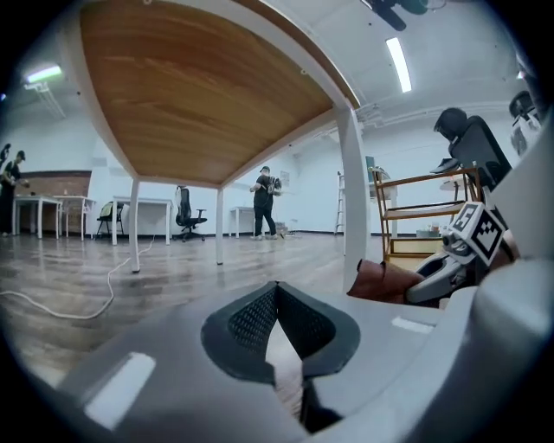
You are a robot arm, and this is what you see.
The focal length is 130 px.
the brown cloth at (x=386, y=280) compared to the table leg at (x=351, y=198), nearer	brown cloth
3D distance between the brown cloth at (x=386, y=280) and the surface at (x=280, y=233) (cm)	372
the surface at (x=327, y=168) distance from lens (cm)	391
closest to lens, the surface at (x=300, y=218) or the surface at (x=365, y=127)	surface at (x=365, y=127)
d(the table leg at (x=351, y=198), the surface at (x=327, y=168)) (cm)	424
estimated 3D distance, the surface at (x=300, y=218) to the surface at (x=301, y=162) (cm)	217
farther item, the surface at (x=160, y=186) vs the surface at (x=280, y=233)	surface at (x=280, y=233)
